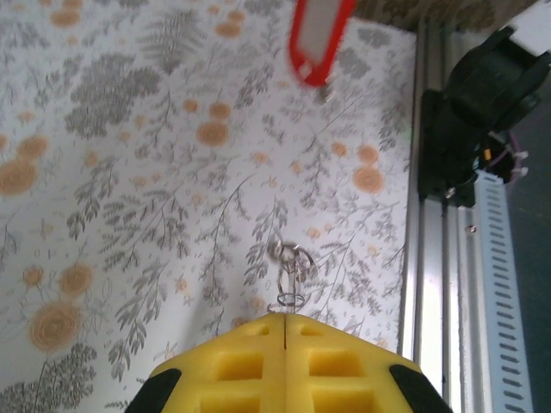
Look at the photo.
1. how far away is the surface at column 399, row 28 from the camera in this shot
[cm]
65.1
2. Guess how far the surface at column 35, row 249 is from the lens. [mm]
323
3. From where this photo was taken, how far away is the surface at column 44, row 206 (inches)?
13.6
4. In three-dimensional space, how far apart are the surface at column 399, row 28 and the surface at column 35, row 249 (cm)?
69.5
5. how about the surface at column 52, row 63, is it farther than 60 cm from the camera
No
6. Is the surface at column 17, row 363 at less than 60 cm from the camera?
Yes
